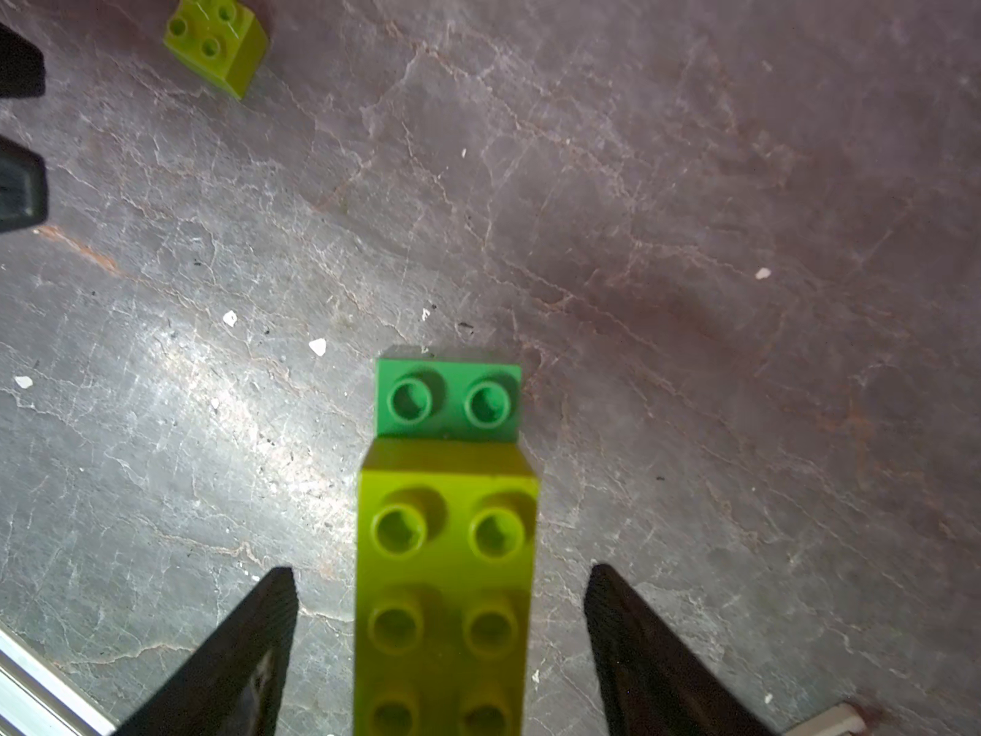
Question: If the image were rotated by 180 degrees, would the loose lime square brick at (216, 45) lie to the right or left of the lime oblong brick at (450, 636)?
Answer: right

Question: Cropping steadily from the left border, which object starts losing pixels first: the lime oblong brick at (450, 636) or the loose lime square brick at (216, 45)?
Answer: the loose lime square brick

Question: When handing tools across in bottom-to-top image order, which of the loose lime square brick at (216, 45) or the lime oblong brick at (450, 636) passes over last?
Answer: the loose lime square brick

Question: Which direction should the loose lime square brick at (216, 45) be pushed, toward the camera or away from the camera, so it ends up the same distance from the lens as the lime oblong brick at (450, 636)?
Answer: toward the camera

